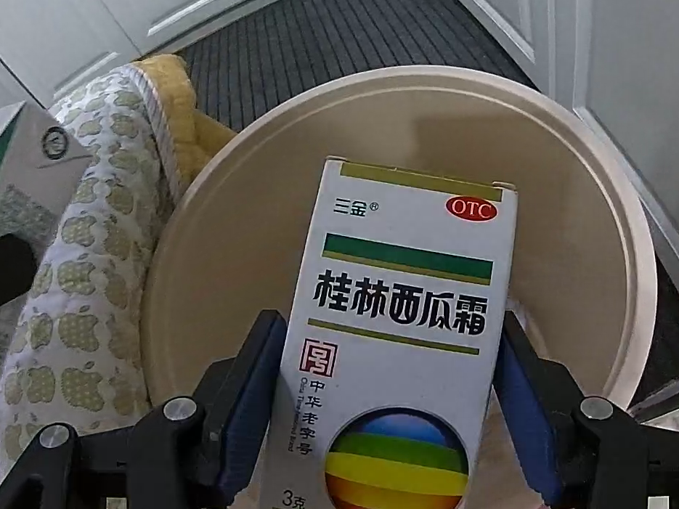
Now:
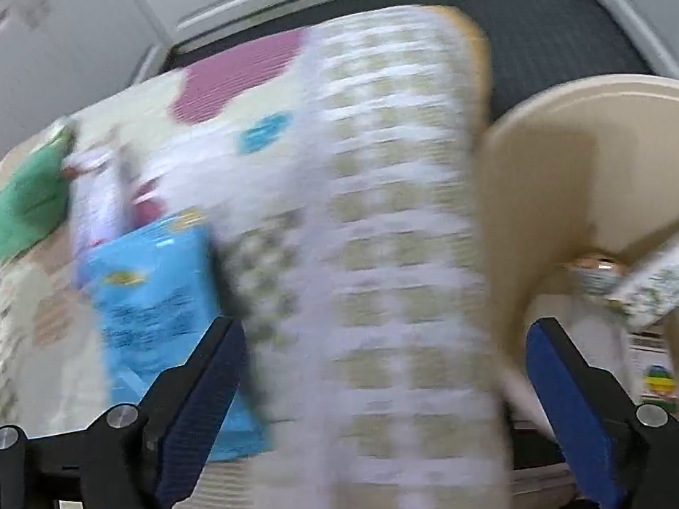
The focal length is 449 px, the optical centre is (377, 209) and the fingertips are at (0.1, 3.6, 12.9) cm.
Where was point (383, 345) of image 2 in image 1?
[19, 421]
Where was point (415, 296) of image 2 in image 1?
[38, 376]
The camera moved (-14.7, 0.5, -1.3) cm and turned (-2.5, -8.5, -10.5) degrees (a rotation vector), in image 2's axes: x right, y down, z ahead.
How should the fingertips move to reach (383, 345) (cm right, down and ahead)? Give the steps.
In image 1: (19, 421)
Lens distortion: too large to triangulate
Depth by eye ~ 16.7 cm
Right of the camera = (x - centre x) * depth / focal length = (383 - 377) * 16.7 / 449 = 0.2 cm
Down from the camera = (y - centre y) * depth / focal length = (345 - 209) * 16.7 / 449 = 5.1 cm
From the fingertips = (right, down, depth) - fingertips = (0.2, 5.1, 16.7) - (0.1, 3.6, 12.9) = (0.1, 1.5, 3.8) cm
Between the fingers? no
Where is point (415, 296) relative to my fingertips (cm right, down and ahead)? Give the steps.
In image 1: (38, 376)
Lens distortion: too large to triangulate
Depth by eye ~ 17.7 cm
Right of the camera = (x - centre x) * depth / focal length = (415 - 377) * 17.7 / 449 = 1.5 cm
Down from the camera = (y - centre y) * depth / focal length = (296 - 209) * 17.7 / 449 = 3.4 cm
From the fingertips = (right, down, depth) - fingertips = (1.5, 3.4, 17.7) - (0.1, 3.6, 12.9) = (1.4, -0.2, 4.8) cm
Between the fingers? no
